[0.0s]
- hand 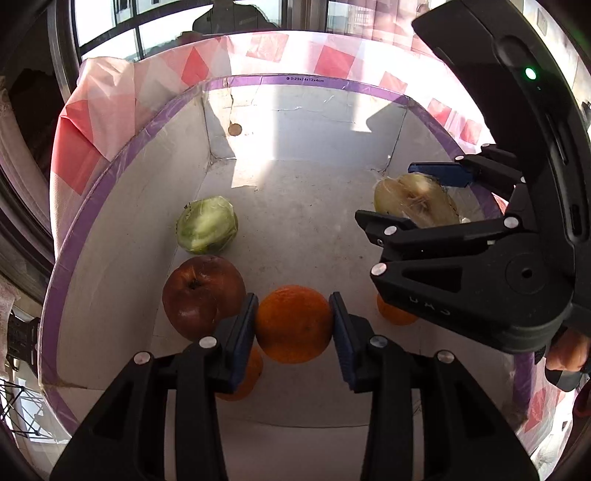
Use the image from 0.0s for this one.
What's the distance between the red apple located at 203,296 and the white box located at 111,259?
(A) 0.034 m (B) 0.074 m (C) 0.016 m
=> (B) 0.074 m
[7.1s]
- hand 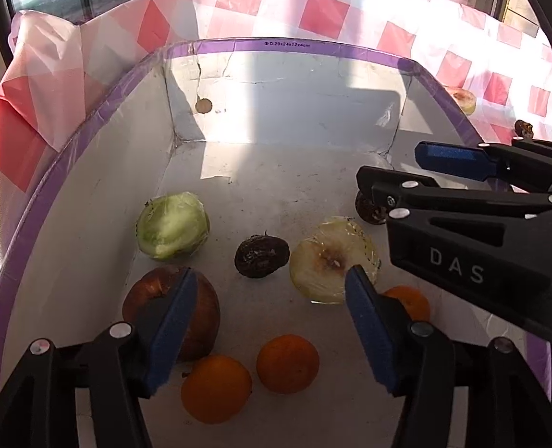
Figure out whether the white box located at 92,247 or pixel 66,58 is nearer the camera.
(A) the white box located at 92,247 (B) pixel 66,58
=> (B) pixel 66,58
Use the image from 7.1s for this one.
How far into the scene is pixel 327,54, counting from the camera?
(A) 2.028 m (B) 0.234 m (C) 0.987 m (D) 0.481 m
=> (B) 0.234 m
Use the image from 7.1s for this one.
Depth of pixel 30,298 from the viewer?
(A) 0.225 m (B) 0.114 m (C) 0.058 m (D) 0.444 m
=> (B) 0.114 m
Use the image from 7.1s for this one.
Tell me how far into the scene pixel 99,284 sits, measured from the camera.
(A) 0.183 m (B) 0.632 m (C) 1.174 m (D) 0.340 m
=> (A) 0.183 m
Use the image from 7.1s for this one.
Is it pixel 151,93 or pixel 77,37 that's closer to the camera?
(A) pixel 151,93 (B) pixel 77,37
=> (B) pixel 77,37
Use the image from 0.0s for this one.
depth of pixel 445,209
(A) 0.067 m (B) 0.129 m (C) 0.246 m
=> (B) 0.129 m
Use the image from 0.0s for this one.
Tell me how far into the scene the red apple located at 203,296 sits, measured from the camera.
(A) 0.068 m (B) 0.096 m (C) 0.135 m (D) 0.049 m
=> (C) 0.135 m
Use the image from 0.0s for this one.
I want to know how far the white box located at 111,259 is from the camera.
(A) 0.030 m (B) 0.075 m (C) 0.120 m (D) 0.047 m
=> (C) 0.120 m
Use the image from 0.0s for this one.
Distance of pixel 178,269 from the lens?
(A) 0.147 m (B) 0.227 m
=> (A) 0.147 m
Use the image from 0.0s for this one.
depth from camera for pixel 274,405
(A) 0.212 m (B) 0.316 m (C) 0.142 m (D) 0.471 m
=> (C) 0.142 m
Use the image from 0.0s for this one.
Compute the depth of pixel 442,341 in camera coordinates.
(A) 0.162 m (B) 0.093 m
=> (A) 0.162 m
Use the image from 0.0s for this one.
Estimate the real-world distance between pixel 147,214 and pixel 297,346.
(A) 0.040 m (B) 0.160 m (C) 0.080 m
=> (B) 0.160 m
